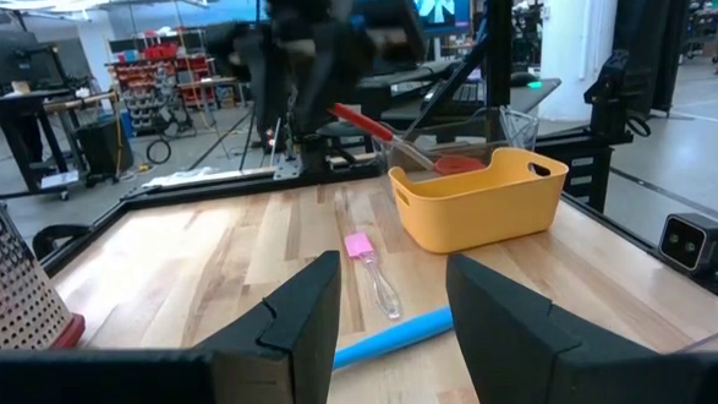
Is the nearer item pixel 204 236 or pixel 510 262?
pixel 510 262

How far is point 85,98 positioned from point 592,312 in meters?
4.03

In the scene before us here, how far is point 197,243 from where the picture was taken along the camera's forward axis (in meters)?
0.59

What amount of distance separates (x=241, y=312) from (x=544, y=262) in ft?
1.12

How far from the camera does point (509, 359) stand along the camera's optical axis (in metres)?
0.07

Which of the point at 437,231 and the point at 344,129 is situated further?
the point at 344,129

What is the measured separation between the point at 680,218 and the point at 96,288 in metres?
0.68

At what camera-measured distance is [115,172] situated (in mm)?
3417

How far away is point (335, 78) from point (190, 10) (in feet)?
14.17

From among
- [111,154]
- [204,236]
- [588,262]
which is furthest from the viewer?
[111,154]

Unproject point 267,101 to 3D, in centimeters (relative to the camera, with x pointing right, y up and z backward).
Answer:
(-7.4, 8.1, -31.8)

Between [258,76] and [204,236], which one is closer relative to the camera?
[258,76]

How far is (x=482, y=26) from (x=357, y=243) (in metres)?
0.48

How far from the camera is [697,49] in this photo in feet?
13.95

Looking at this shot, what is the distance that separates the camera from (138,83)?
12.801 feet

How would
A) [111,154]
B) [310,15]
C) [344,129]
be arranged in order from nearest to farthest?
1. [310,15]
2. [344,129]
3. [111,154]

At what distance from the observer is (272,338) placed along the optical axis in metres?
0.06

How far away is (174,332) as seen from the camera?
0.41 metres

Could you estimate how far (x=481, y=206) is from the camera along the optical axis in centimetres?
46.4

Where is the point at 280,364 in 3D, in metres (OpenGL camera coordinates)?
(-0.011, -0.022, -0.054)

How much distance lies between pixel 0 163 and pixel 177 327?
4487mm

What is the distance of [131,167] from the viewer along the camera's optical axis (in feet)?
11.63

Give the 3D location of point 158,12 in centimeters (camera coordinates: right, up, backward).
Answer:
(-202.3, 190.6, -394.2)
